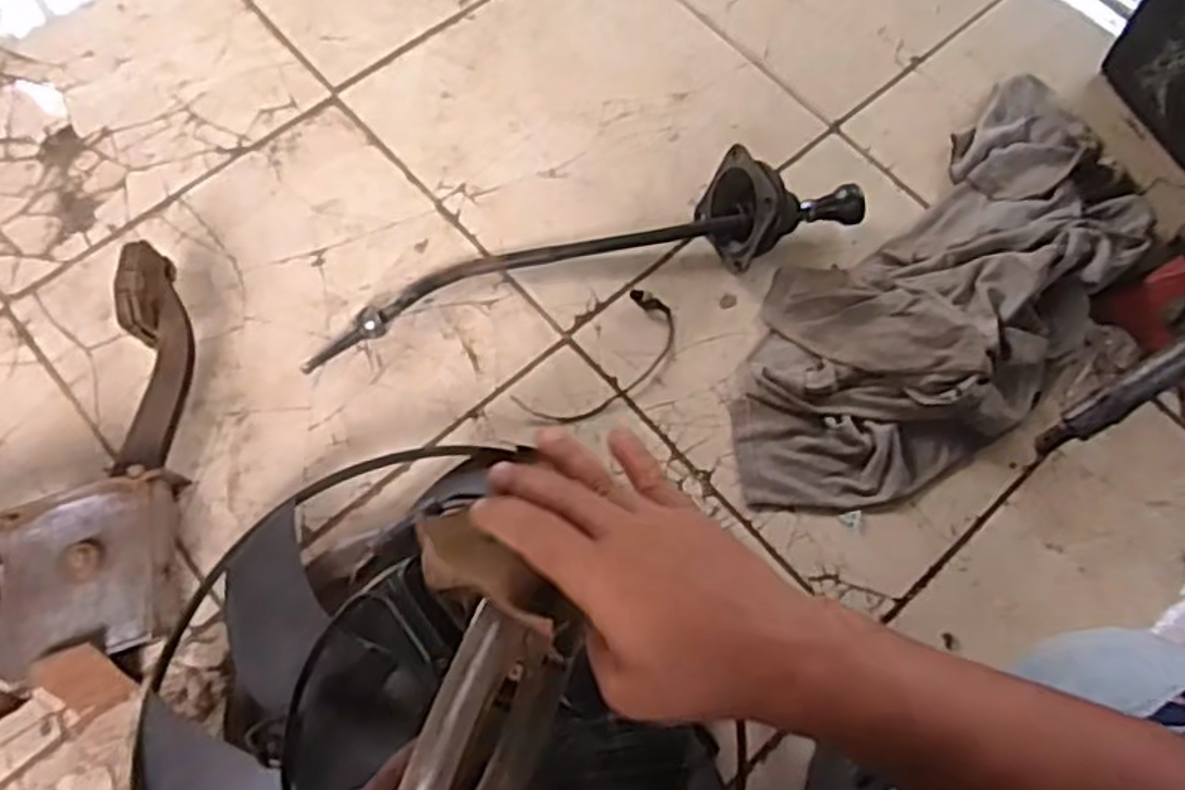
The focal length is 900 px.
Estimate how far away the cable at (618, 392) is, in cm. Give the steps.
Edges: (538, 420), (662, 299)
Physical span: about 17.8 cm
Span in the image = sqrt((662 - 538)^2 + (420 - 299)^2) = 173 px
Depth = focal length * physical span / span in the image = 900 * 17.8 / 173 = 92.6 cm
